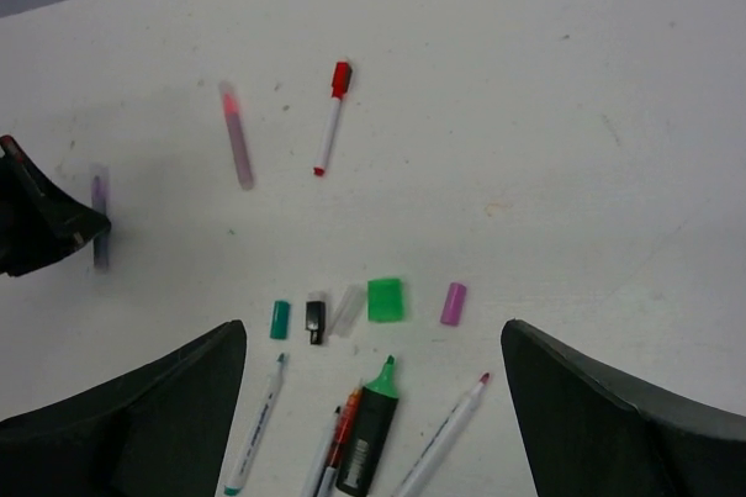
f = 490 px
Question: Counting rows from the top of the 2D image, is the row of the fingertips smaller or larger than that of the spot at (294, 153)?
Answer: Larger.

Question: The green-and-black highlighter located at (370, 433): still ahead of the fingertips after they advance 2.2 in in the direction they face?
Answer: No.

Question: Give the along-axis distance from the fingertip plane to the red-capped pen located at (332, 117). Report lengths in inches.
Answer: Around 11.0 in.

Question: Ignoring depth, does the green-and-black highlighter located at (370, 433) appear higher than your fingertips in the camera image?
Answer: No.

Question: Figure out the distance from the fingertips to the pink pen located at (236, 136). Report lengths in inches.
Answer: Around 13.8 in.

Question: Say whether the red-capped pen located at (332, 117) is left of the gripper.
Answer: Yes.

